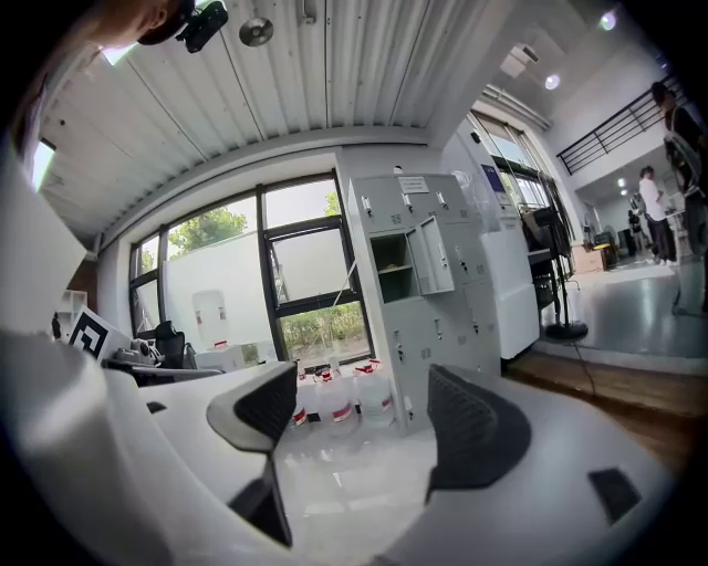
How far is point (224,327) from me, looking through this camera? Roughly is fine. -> Depth: 45 in.
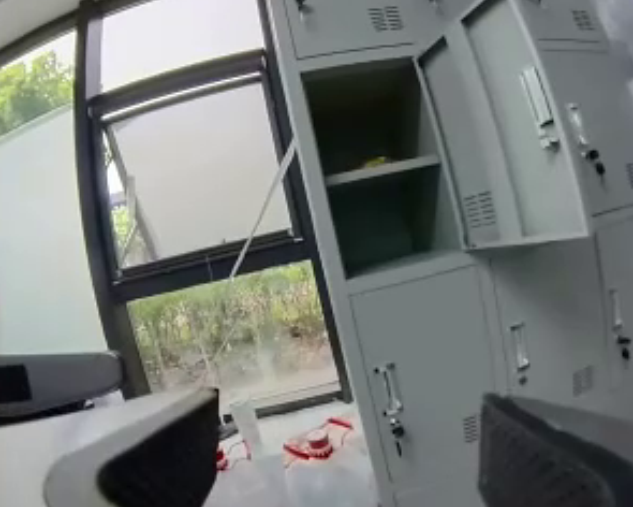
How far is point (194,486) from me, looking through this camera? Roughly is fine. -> Depth: 3 in.
